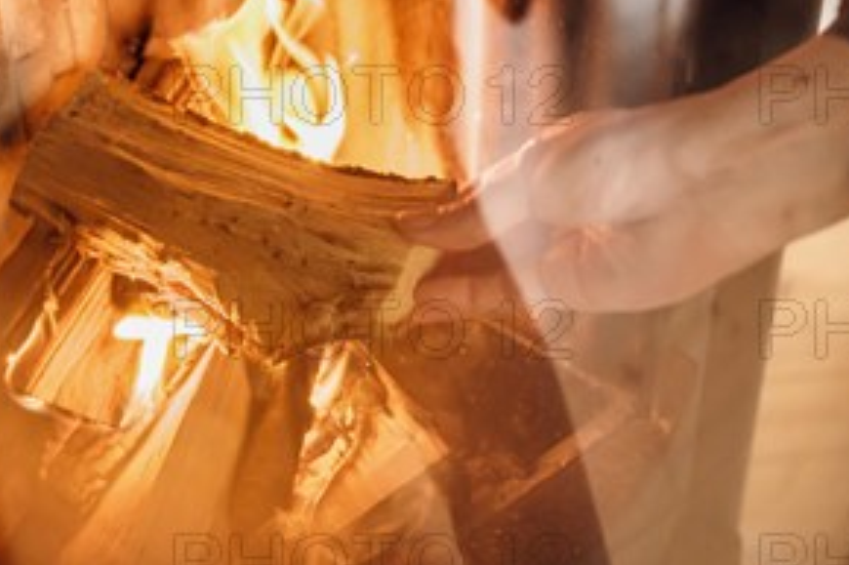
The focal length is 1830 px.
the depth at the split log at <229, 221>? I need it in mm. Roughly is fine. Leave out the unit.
862
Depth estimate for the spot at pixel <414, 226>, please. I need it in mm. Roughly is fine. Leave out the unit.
871
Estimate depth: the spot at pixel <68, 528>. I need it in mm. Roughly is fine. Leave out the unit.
915
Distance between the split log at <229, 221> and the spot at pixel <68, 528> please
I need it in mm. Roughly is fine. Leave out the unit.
185
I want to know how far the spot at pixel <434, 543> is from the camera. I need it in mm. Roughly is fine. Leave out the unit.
931
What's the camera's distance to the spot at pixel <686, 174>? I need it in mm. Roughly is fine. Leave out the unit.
882
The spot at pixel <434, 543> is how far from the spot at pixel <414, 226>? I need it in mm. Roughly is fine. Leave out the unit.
173
